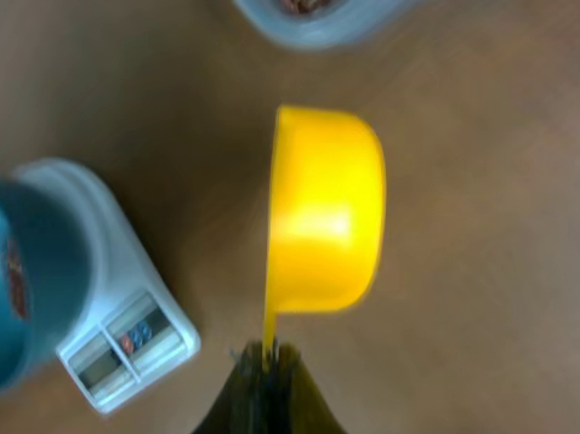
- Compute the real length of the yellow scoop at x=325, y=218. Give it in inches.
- I make the yellow scoop at x=325, y=218 about 2.3 in.
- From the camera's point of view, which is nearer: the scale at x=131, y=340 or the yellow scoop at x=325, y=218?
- It looks like the yellow scoop is nearer.
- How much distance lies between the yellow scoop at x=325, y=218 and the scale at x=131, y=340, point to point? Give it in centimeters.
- About 28.7 cm, straight-line.
